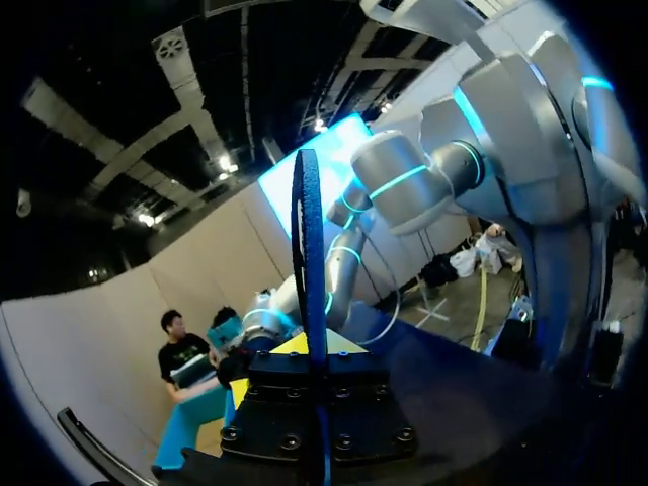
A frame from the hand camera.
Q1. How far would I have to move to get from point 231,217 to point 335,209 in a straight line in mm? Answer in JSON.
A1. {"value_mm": 1869}

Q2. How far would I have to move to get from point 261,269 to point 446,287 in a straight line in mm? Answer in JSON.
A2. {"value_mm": 1986}

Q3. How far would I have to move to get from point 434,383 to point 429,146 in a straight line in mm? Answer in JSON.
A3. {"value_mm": 621}

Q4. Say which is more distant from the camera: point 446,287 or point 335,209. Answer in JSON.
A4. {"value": "point 446,287"}

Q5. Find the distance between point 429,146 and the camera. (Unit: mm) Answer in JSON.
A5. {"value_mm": 490}

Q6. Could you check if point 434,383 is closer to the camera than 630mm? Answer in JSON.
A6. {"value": true}

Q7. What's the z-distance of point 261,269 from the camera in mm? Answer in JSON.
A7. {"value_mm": 2183}

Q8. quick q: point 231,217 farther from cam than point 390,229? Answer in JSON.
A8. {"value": true}

